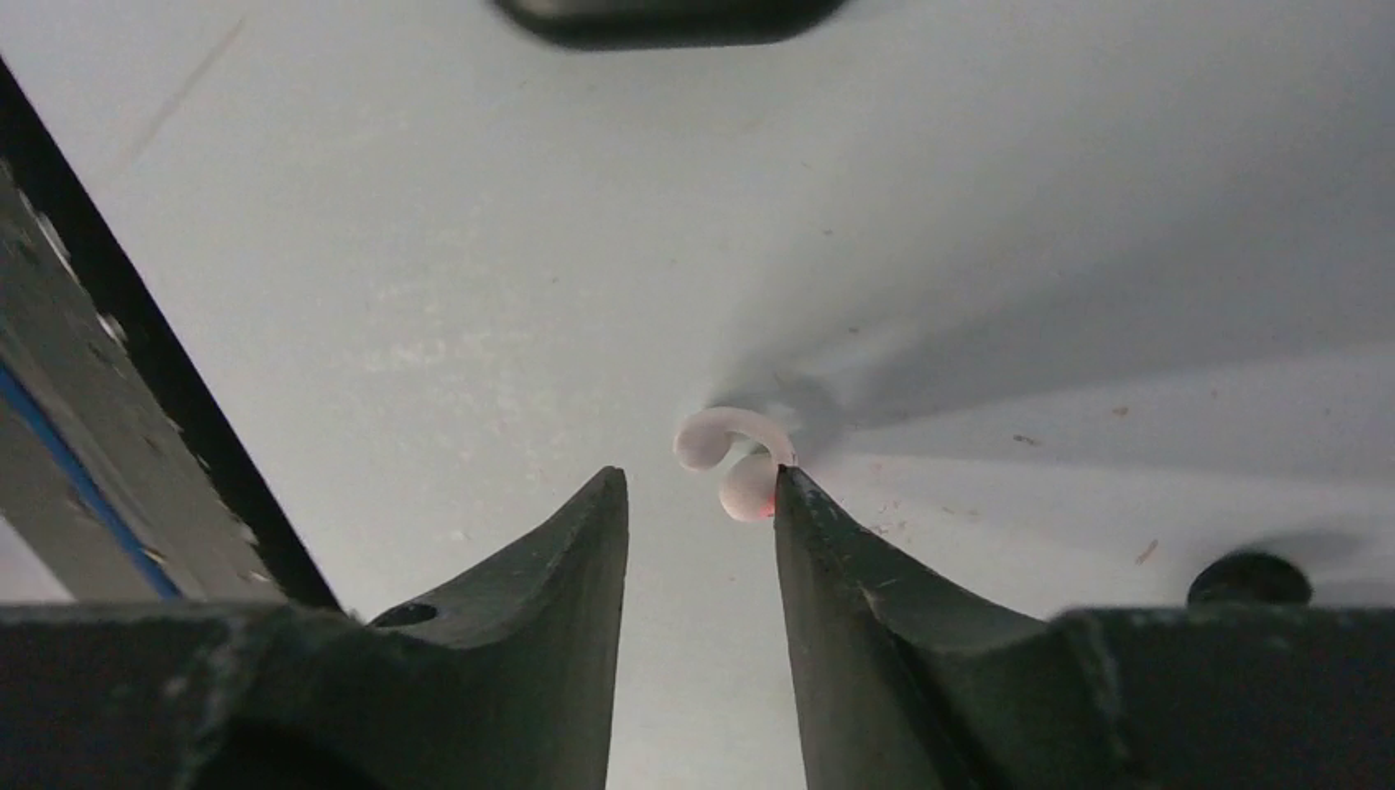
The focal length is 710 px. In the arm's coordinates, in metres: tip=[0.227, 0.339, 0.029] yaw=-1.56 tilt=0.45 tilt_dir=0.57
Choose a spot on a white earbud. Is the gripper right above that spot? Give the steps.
White earbud: pixel (709, 428)
Spot straight below the gripper: (715, 446)
Error right in the picture ≈ -0.001 m
Error up in the picture ≈ 0.004 m
Picture right, in the arm's axes = (cos(yaw), sin(yaw)) = (cos(-1.56), sin(-1.56)) = (0.011, -1.000)
Picture up, in the arm's axes = (-sin(yaw), cos(yaw)) = (1.000, 0.011)
Move = error right · picture right + error up · picture up = -0.001 · (0.011, -1.000) + 0.004 · (1.000, 0.011) = (0.004, 0.001) m
Goal = tip + move = (0.227, 0.339) + (0.004, 0.001) = (0.231, 0.340) m
Length of the move = √(0.004² + 0.001²) = 0.004 m
Lined up (within 0.02 m)? 0.004 < 0.02, so yes
